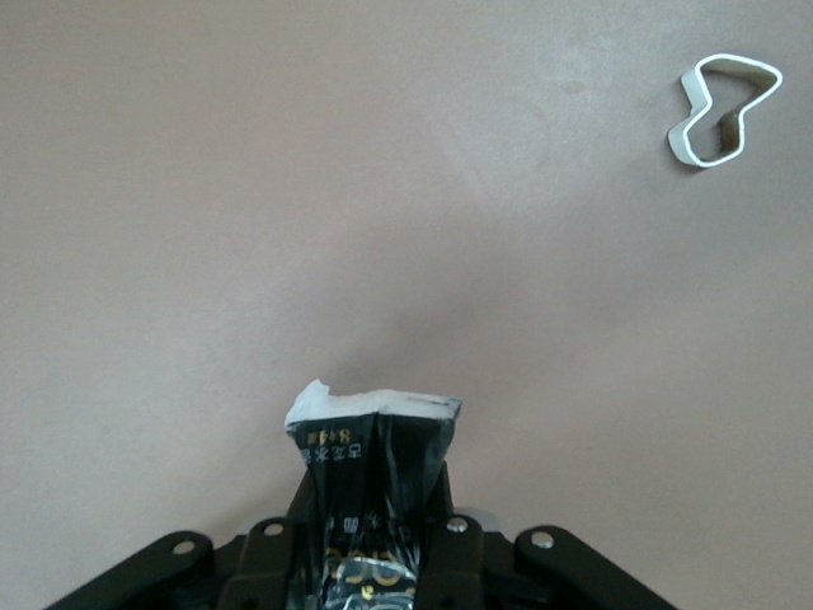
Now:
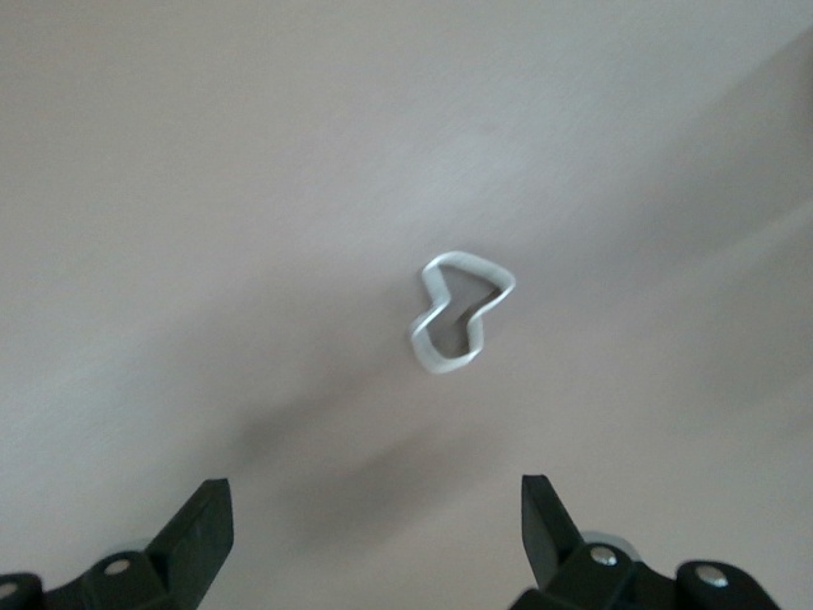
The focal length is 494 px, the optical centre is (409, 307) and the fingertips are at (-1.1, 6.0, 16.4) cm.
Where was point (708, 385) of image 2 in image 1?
out of view
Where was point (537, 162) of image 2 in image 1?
out of view
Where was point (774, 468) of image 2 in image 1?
out of view
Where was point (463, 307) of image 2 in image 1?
[725, 109]
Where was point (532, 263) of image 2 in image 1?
[800, 59]
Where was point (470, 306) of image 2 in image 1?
[733, 107]
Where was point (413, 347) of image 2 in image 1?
[674, 153]
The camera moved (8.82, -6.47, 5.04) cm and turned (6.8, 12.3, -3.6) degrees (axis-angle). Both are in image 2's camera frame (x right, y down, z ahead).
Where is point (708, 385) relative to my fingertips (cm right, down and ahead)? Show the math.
Match in image 1: out of view, so can't triangulate
Depth by eye ≈ 27.0 cm
Right of the camera ≈ 16.5 cm
Down from the camera ≈ 4.4 cm
Offset = (right, down, depth) - fingertips = (16.5, 4.4, 27.0) - (-1.1, 6.0, 16.4) = (17.6, -1.6, 10.6) cm
Would the fingertips close on that exact spot? no
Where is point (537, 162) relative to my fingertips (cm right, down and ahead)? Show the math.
Match in image 1: out of view, so can't triangulate
Depth by eye ≈ 25.3 cm
Right of the camera = (x - centre x) · depth / focal length = (537 - 409) · 25.3 / 494 = 6.6 cm
Down from the camera = (y - centre y) · depth / focal length = (162 - 307) · 25.3 / 494 = -7.4 cm
Offset = (right, down, depth) - fingertips = (6.6, -7.4, 25.3) - (-1.1, 6.0, 16.4) = (7.7, -13.4, 8.9) cm
Would the fingertips close on that exact spot? no
